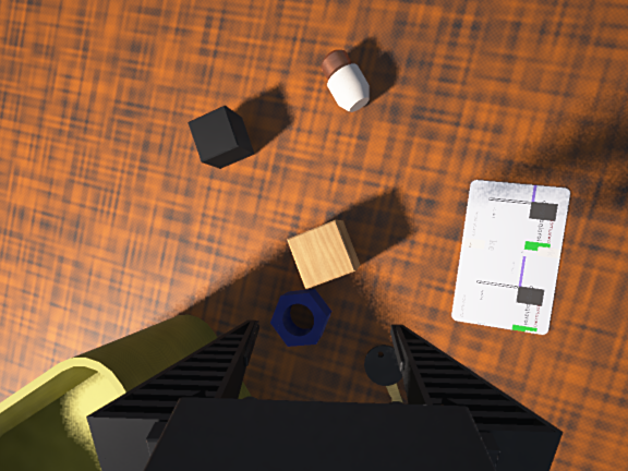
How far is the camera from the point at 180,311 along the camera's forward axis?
0.262 metres

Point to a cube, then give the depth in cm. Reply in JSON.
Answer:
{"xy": [220, 137], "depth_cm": 22.4}

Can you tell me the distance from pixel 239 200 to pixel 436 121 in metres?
0.137

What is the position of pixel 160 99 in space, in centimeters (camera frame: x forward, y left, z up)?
(26.2, 10.9, 9.6)

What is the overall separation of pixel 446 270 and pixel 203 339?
0.163 metres

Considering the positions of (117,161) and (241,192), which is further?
(117,161)

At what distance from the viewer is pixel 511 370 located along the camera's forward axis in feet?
0.704

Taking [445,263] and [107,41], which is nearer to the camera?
[445,263]

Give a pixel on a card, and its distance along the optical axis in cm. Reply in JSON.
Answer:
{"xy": [510, 255], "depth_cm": 21.3}

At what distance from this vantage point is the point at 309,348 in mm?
242

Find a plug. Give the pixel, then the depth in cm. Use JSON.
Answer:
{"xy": [346, 81], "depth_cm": 21.2}

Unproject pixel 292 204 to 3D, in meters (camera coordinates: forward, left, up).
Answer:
(0.243, 0.014, 0.020)

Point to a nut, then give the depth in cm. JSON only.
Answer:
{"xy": [290, 327], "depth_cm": 23.4}

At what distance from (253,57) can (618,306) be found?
0.270 m

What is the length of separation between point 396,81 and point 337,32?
50mm

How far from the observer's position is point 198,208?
25.7 cm

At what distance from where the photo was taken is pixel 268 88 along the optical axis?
0.803 ft

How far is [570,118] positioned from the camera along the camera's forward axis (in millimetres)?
206

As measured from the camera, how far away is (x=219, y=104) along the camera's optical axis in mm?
253

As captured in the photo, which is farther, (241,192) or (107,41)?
(107,41)

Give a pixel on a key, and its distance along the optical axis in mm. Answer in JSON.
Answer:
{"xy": [384, 370], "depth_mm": 228}

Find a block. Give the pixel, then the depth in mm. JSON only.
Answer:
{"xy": [324, 253], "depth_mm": 207}

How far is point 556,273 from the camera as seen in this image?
0.682ft
